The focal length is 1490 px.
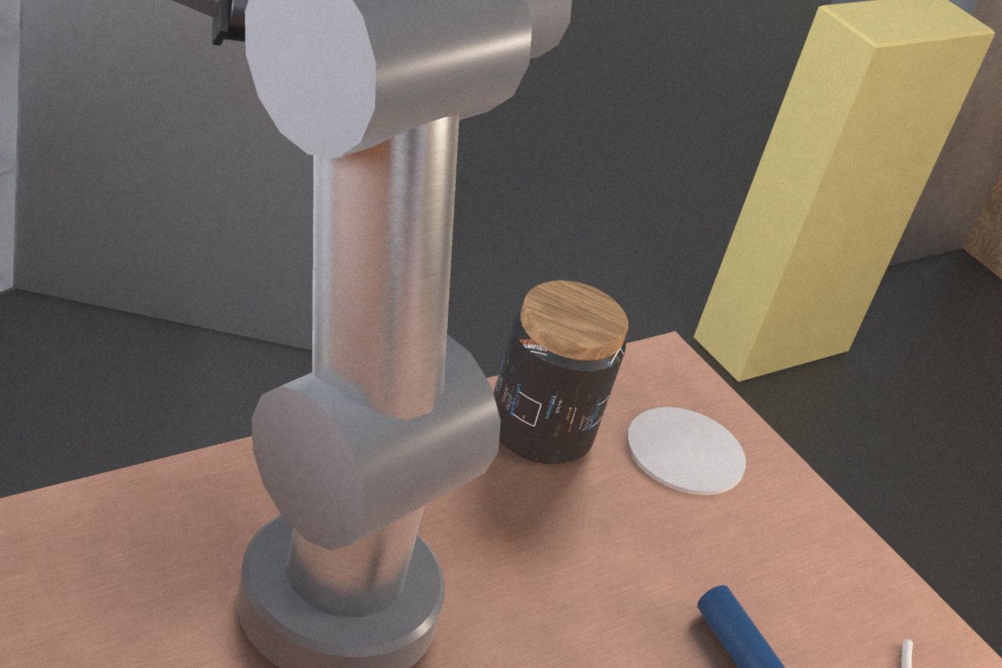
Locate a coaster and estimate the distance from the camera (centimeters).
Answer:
[686,450], 111.1 centimeters

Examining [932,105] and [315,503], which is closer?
[315,503]

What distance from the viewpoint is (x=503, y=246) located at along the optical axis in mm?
2447

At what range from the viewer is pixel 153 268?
205.5cm

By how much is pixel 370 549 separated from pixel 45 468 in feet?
3.646

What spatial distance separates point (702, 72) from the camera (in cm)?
313.1

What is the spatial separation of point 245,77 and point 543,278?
2.293 ft

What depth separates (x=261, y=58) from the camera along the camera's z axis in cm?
71.4

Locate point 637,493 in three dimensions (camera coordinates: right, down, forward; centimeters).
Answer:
(9.8, 11.5, 106.8)

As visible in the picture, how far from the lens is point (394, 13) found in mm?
665

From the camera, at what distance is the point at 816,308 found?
2.280 metres

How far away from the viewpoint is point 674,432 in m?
1.125

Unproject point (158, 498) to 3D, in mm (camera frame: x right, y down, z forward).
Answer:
(-222, 107, 963)

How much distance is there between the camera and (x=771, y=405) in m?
2.266

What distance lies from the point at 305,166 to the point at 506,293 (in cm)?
50.6

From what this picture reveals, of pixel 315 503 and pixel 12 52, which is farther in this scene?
pixel 12 52

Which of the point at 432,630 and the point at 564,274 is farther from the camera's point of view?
the point at 564,274

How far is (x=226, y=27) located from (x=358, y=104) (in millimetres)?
319
